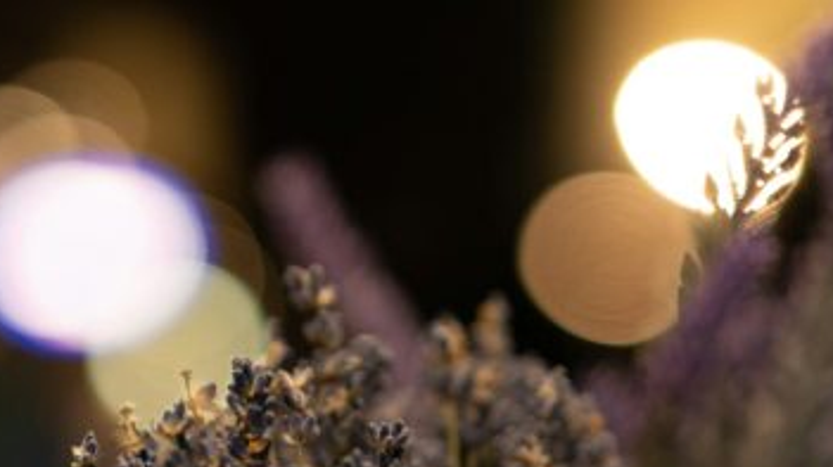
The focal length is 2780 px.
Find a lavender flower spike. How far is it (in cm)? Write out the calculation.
Position in the image: (340, 257)
Endpoints: (271, 162), (416, 370)
Span in pixels = √((416 - 271)² + (370 - 162)²) = 254 px
Real span ≈ 6.7 cm
Distance = focal length · real span / span in pixels = 2780 · 6.7 / 254 = 73.3 cm
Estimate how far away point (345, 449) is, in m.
0.601
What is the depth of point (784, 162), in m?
0.598
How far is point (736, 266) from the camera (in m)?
0.625
